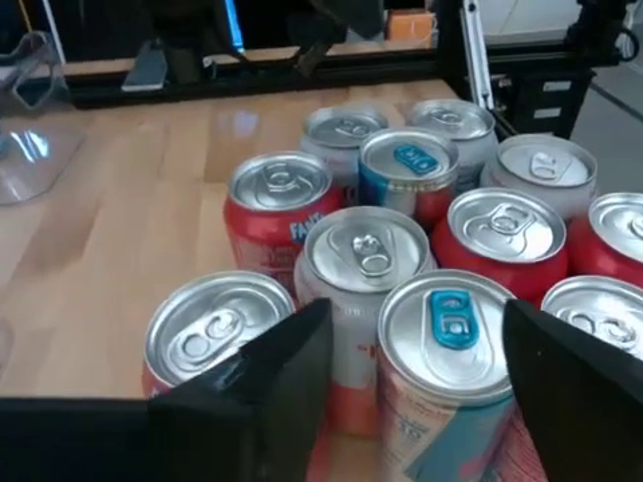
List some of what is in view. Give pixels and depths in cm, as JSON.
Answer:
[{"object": "blue-tabbed can", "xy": [449, 334], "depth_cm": 13.9}]

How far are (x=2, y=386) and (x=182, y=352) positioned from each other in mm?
213

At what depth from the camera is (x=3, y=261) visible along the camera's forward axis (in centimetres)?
38.4

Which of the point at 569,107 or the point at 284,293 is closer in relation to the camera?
the point at 284,293

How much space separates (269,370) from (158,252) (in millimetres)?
336

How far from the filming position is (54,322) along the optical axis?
0.331 meters

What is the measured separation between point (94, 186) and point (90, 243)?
9.0 cm

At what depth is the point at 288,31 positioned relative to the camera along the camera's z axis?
3.031ft

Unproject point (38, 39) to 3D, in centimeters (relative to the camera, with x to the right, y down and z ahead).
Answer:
(-29.7, -21.3, 48.8)

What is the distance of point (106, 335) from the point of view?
1.046 ft

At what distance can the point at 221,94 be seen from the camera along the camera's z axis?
60.3 cm

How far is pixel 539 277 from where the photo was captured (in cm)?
18.0

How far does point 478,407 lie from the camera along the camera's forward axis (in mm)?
127

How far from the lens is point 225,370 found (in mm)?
71

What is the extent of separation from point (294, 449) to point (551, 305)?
5.00 inches

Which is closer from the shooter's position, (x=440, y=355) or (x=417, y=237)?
(x=440, y=355)

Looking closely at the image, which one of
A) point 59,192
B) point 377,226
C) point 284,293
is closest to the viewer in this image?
point 284,293

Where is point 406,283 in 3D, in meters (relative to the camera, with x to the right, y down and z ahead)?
(0.031, 0.015, 0.154)
